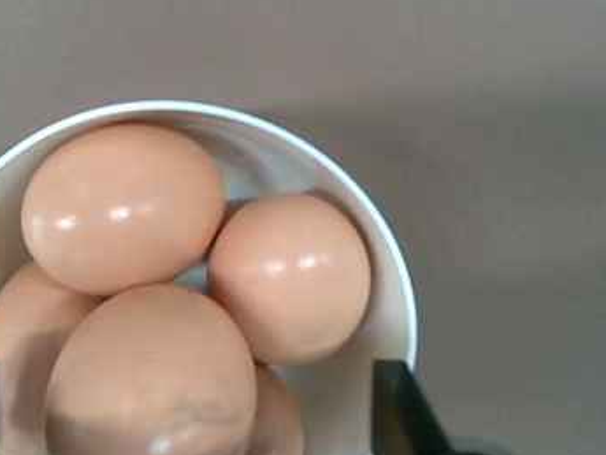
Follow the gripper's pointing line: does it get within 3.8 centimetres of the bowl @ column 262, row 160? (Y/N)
N
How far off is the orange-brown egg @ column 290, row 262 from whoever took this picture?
16.1 centimetres
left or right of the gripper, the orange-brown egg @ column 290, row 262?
right
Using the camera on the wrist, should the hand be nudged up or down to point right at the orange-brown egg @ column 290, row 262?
up
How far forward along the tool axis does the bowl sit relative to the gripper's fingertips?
3.1 centimetres
